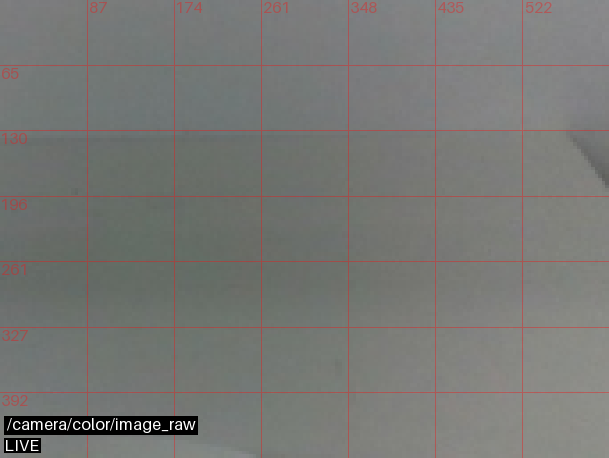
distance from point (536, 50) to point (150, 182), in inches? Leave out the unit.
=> 9
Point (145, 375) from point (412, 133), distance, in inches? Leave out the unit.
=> 11
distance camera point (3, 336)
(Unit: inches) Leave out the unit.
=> 18
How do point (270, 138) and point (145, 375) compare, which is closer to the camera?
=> point (145, 375)
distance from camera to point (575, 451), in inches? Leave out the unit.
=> 16
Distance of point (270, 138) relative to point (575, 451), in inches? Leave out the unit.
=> 12
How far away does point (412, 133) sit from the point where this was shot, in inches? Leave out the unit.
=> 26
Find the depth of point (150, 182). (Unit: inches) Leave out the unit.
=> 23
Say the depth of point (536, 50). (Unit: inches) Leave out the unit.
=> 25
